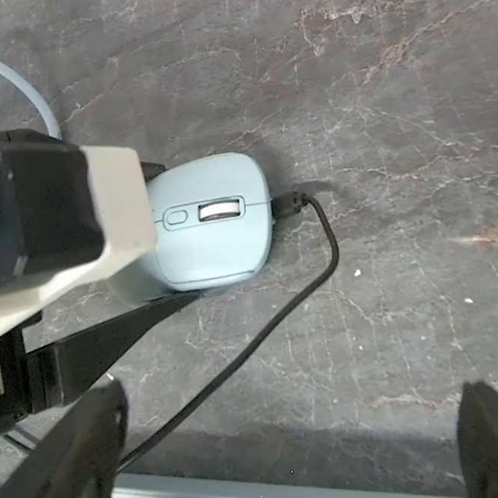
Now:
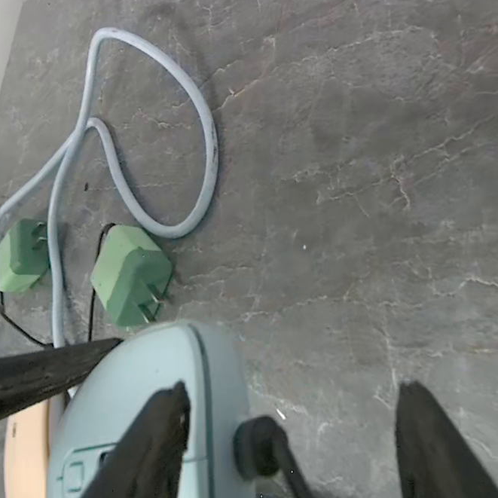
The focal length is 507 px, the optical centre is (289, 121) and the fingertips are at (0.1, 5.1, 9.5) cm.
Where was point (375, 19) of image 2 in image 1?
[197, 43]
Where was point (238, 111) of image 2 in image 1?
[83, 122]
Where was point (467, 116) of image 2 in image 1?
[258, 114]
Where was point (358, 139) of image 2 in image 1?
[180, 137]
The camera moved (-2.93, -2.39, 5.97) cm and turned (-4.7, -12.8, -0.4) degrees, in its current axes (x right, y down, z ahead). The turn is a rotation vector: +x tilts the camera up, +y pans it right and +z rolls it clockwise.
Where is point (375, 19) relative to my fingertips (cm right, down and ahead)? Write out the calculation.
Same point in image 1: (197, 43)
Lens distortion: small
Without the rotation = (197, 43) rotated by (4.7, 12.8, 0.4) degrees = (311, 1)
Shift in x = 311 - 375 = -64 px
Pixels from centre = 311 - 289 = 22 px
Depth = (focal length * move right - pixels from centre * move ahead) / shift = (507 * (-2.93) - 22 * 5.97) / (-64) = (-1485.51 - 131.34) / (-64) = -1616.85 / (-64) = 25.3 cm
Right of the camera: about 4.3 cm
Down from the camera: about -4.7 cm
From the fingertips = (right, down, depth) - fingertips = (4.3, -4.7, 25.3) - (0.1, 5.1, 9.5) = (4.2, -9.8, 15.8) cm
Between the fingers? no
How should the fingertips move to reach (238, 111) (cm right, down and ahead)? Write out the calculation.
Same point in image 1: (83, 122)
Lens distortion: small
Without the rotation = (83, 122) rotated by (4.7, 12.8, 0.4) degrees = (206, 80)
Shift in x = 206 - 238 = -32 px
Pixels from centre = 206 - 289 = -83 px
Depth = (focal length * move right - pixels from centre * move ahead) / shift = (507 * (-2.93) - (-83) * 5.97) / (-32) = (-1485.51 - (-495.51)) / (-32) = -990 / (-32) = 30.9 cm
Right of the camera = (x - centre x) * depth / focal length = (238 - 289) * 30.9 / 507 = -3.1 cm
Down from the camera = (y - centre y) * depth / focal length = (111 - 121) * 30.9 / 507 = -0.6 cm
From the fingertips = (right, down, depth) - fingertips = (-3.1, -0.6, 30.9) - (0.1, 5.1, 9.5) = (-3.2, -5.7, 21.4) cm
Between the fingers? no
